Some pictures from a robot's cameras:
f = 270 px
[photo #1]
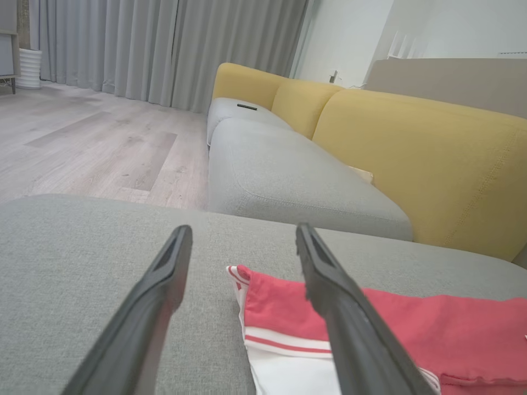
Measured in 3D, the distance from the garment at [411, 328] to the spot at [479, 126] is 72.5 centimetres.
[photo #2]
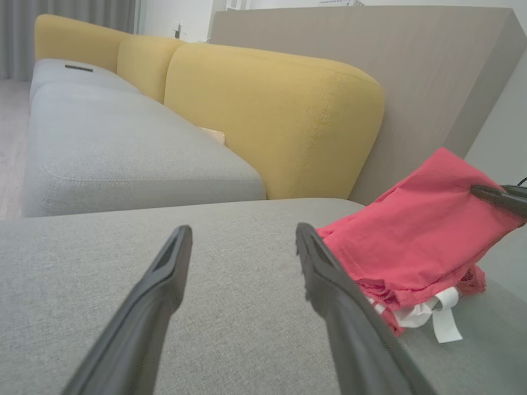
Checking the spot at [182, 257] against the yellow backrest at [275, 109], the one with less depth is the spot at [182, 257].
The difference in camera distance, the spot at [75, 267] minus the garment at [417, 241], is -8.8 centimetres.
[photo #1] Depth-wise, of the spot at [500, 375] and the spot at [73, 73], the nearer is the spot at [500, 375].
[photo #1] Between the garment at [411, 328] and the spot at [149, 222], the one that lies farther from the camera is the spot at [149, 222].
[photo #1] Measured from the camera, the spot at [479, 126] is 75.8 centimetres away.
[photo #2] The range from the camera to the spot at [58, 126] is 64.9 centimetres.
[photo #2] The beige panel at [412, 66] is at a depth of 82.1 centimetres.
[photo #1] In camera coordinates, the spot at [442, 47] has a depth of 165.4 centimetres.
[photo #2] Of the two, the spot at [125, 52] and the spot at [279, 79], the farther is the spot at [125, 52].
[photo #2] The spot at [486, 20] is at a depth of 68.1 centimetres.
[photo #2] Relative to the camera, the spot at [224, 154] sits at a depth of 80.9 centimetres.
